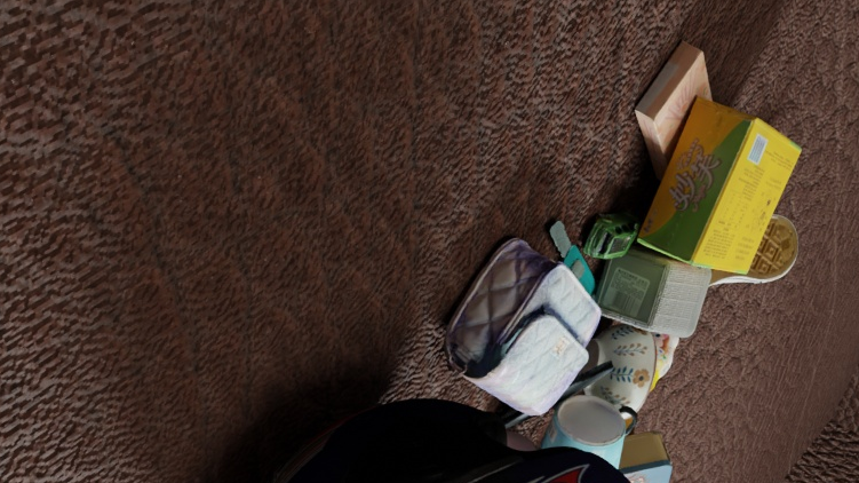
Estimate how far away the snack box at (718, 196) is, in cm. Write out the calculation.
Edge pixels: (752, 116), (689, 264)
Actual span ≈ 17.2 cm
Span in the image = √((752 - 689)² + (264 - 116)²) = 161 px
Focal length ≈ 1050 px
Distance = focal length × actual span / span in the image = 1050 × 17.2 / 161 = 112.2 cm
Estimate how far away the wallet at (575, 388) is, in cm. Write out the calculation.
Edge pixels: (499, 418), (613, 368)
Actual span ≈ 13.5 cm
Span in the image = √((613 - 499)² + (418 - 368)²) = 124 px
Distance = focal length × actual span / span in the image = 1050 × 13.5 / 124 = 114.3 cm
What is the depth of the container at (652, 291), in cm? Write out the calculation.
Edge pixels: (600, 275), (702, 308)
Actual span ≈ 11.9 cm
Span in the image = √((702 - 600)² + (308 - 275)²) = 107 px
Distance = focal length × actual span / span in the image = 1050 × 11.9 / 107 = 116.8 cm
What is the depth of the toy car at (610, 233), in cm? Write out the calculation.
Edge pixels: (587, 236), (637, 236)
Actual span ≈ 5.2 cm
Span in the image = 637 - 587 = 50 px
Distance = focal length × actual span / span in the image = 1050 × 5.2 / 50 = 109.2 cm
